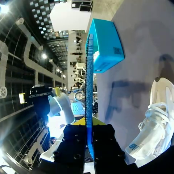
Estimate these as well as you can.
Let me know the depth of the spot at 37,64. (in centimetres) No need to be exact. 567cm
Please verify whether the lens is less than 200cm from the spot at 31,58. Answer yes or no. no
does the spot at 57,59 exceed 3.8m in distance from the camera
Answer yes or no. yes
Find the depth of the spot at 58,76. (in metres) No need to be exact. 7.50m
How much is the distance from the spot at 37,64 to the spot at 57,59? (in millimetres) 2410mm
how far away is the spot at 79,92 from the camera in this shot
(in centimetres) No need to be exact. 345cm
